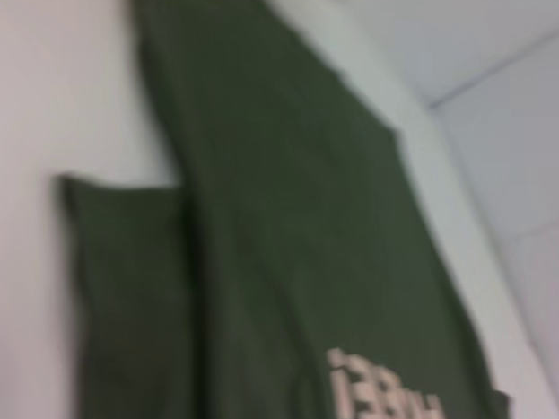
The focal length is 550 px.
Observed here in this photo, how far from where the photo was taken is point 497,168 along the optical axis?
1.047 m

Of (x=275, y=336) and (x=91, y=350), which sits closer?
(x=91, y=350)

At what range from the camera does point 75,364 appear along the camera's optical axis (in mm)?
218

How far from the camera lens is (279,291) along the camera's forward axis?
1.202ft

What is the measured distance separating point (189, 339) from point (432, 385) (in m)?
0.316

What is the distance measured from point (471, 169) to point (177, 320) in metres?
0.923

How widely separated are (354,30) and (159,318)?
33.76 inches

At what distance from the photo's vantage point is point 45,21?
32.3 cm

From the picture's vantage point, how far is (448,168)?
1088 mm

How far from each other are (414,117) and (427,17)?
188 mm

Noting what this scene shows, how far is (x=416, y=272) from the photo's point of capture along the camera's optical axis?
641 mm

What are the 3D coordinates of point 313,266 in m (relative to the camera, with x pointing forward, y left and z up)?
(0.427, -0.027, -0.044)

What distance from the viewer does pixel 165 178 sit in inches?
13.14

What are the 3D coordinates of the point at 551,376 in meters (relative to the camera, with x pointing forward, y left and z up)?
(0.862, -0.423, -0.261)

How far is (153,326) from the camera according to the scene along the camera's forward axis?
0.846ft

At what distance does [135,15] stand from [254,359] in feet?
0.865

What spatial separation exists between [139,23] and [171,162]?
125 mm

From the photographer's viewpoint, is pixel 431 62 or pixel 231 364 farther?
pixel 431 62

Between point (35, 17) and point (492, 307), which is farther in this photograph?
point (492, 307)

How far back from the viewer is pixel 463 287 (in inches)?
30.87

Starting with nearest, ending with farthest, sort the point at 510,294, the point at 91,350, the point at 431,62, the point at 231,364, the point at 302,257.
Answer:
the point at 91,350
the point at 231,364
the point at 302,257
the point at 510,294
the point at 431,62

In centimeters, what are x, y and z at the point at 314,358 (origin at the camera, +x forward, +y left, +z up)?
(36.1, -2.3, -9.8)

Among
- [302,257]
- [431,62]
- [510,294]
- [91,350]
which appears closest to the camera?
[91,350]
